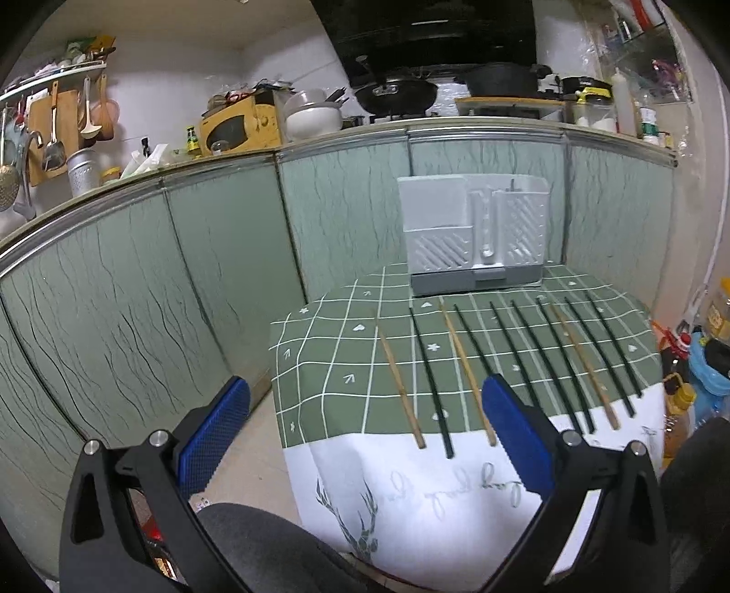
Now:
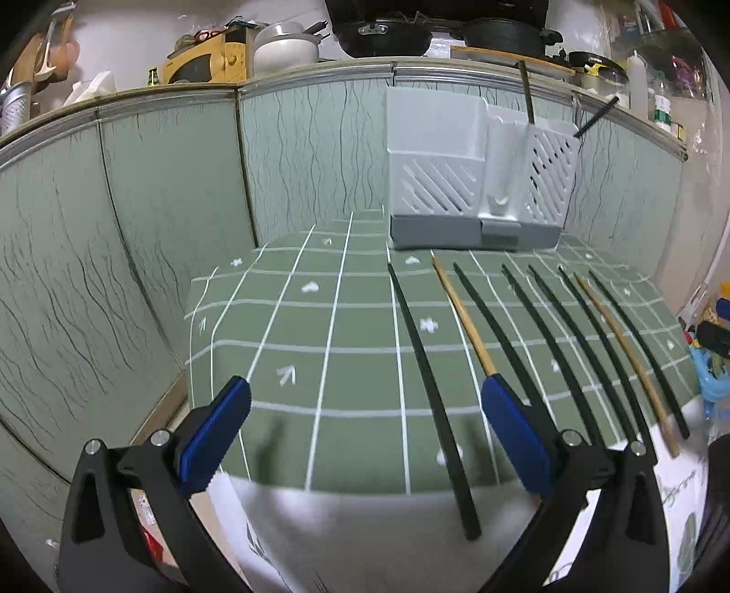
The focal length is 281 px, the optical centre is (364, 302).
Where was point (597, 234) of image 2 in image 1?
[597, 256]
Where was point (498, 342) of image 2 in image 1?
[477, 355]
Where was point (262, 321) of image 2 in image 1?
[330, 350]
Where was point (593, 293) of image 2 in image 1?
[562, 315]
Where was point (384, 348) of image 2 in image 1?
[405, 362]
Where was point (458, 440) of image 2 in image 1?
[445, 408]
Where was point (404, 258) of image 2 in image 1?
[421, 303]
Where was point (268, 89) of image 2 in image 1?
[303, 154]
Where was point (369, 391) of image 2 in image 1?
[396, 384]
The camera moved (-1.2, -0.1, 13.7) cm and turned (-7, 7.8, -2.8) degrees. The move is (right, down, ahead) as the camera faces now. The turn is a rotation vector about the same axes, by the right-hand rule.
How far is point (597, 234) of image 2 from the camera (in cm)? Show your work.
Match in image 1: (597, 256)
Lens distortion: too large to triangulate
Depth: about 54.1 cm
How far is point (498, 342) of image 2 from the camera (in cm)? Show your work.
Match in image 1: (477, 355)
Lens distortion: too large to triangulate
Depth: about 19.0 cm
